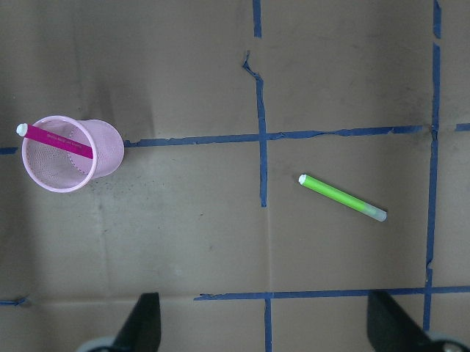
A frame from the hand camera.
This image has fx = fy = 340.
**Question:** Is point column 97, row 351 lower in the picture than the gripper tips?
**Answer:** yes

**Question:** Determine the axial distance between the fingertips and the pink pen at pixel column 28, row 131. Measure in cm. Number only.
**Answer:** 22.5

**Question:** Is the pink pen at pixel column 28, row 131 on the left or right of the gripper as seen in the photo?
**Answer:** left

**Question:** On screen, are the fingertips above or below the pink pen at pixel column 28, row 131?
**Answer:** below

